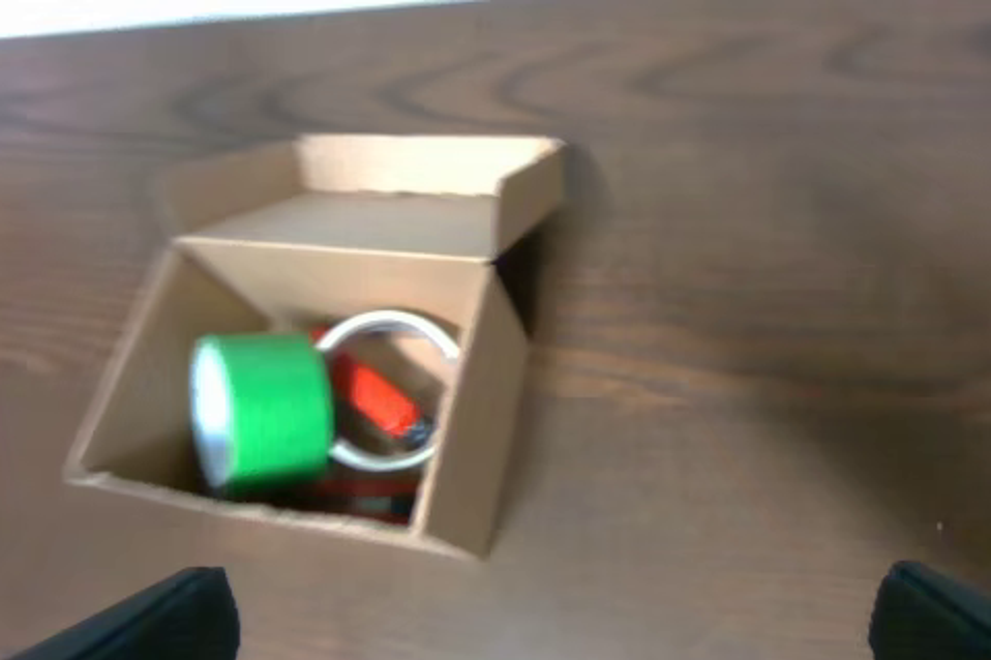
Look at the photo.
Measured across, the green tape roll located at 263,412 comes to 7.4 centimeters.
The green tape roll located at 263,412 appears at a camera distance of 32.9 centimeters.
